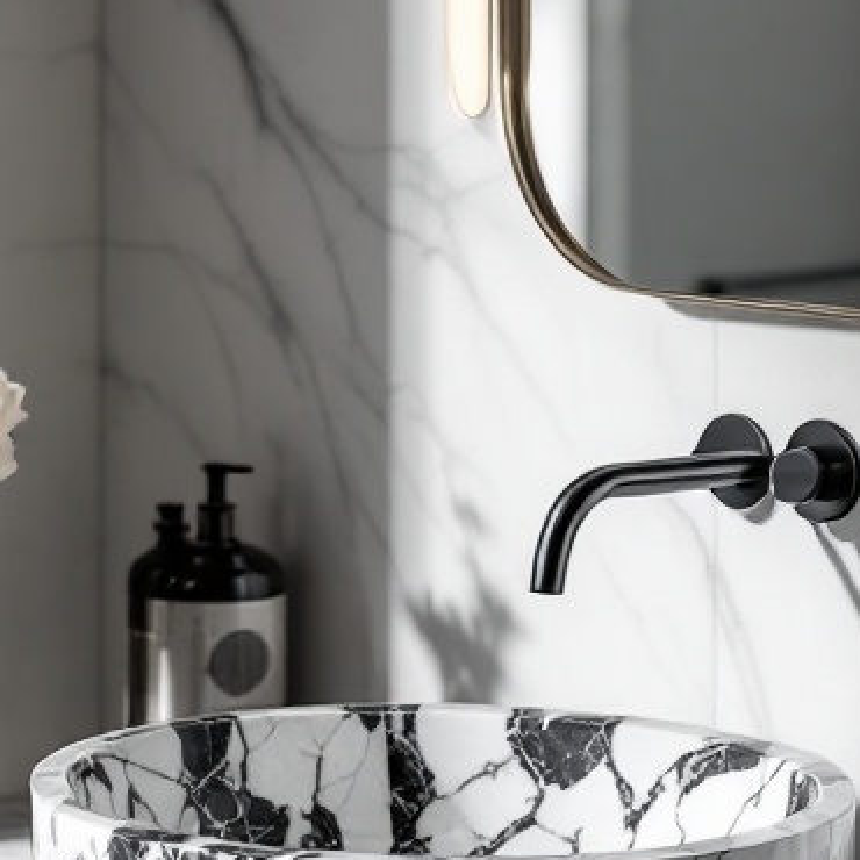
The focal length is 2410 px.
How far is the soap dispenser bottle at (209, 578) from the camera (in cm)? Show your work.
Edge pixels: (211, 462), (209, 714)
True size ≈ 17.2 cm
Apparent size = √((211 - 209)² + (714 - 462)²) = 252 px
Depth = focal length × true size / apparent size = 2410 × 17.2 / 252 = 164.5 cm
